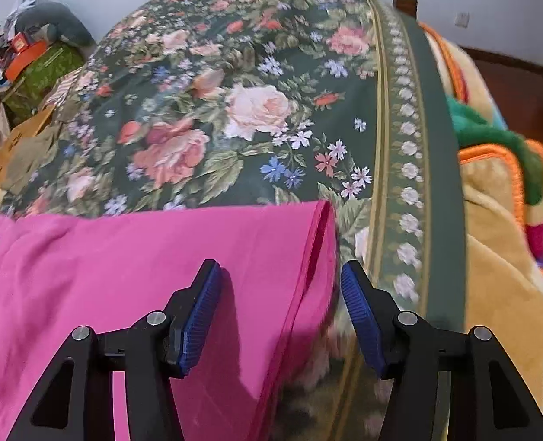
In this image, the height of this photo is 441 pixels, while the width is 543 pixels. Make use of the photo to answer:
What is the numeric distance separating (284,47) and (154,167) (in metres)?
0.17

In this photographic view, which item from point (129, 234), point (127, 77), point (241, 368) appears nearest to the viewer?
point (241, 368)

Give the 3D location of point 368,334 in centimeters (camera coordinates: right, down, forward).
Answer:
(3.1, 3.8, 7.8)

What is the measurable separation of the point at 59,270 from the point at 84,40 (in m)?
1.67

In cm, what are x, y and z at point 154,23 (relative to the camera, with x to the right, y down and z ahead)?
(-24.7, -39.8, 39.8)

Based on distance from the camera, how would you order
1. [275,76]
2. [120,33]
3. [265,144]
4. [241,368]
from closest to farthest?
[241,368] < [265,144] < [275,76] < [120,33]

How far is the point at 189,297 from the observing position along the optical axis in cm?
9.1

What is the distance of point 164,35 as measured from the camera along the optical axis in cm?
37.8

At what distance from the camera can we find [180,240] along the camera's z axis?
0.14 m

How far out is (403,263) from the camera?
0.13 metres

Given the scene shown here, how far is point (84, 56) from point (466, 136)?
6.266 ft

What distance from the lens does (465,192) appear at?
0.490 ft

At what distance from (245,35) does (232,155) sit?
0.25m

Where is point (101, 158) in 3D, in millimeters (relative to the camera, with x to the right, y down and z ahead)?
(-163, -56, 212)

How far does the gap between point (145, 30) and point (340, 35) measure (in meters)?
0.41

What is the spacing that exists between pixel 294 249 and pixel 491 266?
126 millimetres

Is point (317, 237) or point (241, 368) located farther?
point (317, 237)

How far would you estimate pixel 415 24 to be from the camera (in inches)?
8.60

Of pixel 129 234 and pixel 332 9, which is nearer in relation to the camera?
pixel 129 234

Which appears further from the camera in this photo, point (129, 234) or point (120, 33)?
point (120, 33)

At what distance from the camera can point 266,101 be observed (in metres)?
0.20

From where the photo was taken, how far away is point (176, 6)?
0.42 metres

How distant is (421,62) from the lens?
0.19 metres
